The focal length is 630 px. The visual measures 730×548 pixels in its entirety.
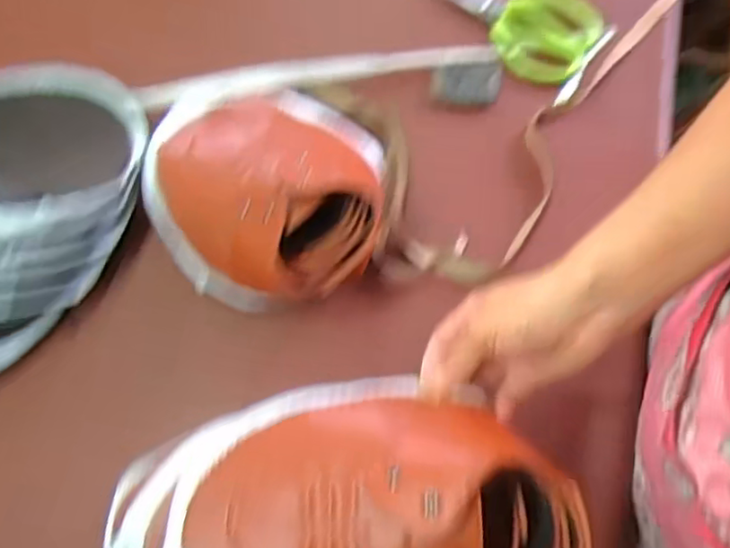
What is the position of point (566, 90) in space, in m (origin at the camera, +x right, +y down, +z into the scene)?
(0.211, -0.193, 0.658)

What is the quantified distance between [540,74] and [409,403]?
41.6 centimetres

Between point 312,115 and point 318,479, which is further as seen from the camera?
point 312,115

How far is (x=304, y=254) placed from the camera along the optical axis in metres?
0.528

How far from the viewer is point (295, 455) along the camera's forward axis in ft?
1.341

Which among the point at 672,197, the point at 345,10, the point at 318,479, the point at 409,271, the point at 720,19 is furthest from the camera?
the point at 720,19

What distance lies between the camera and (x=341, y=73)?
26.00 inches

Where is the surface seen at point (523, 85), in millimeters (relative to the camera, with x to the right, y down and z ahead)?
(169, -200, 665)

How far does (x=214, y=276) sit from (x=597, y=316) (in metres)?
0.345

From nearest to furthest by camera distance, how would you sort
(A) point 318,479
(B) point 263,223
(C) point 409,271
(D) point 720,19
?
1. (A) point 318,479
2. (B) point 263,223
3. (C) point 409,271
4. (D) point 720,19

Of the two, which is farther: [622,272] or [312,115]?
[312,115]

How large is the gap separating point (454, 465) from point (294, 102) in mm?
405

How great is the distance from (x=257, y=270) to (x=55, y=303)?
7.41 inches

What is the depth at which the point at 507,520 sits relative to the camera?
1.397 ft

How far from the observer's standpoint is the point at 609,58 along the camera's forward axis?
667 mm

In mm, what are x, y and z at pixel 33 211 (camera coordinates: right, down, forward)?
(-269, -51, 510)

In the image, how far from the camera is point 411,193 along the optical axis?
0.636m

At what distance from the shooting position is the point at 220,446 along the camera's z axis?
16.78 inches

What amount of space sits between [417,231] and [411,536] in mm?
323

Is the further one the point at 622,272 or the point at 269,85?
the point at 269,85

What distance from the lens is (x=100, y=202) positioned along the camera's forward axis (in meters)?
0.557

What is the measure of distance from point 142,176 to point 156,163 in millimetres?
18

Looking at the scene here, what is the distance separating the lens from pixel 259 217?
539 mm
